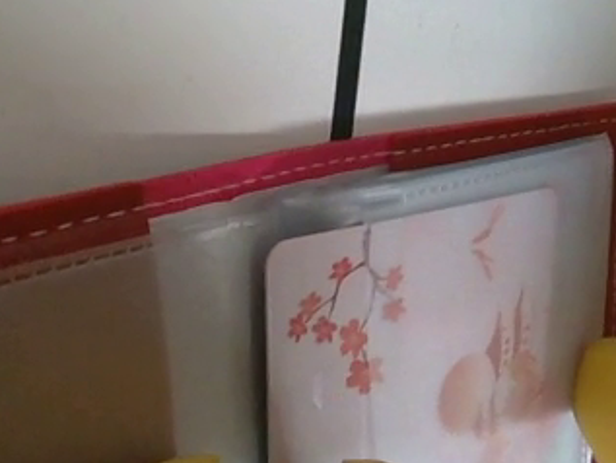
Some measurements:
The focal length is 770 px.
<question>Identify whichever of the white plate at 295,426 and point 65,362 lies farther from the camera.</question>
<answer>Not in view</answer>
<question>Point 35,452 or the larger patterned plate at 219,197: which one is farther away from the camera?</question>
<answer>Larger patterned plate not visible</answer>
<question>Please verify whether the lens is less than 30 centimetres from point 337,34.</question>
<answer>Yes</answer>
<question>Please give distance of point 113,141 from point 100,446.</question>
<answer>3.6 centimetres</answer>
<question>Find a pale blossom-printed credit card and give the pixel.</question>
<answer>430,327</answer>
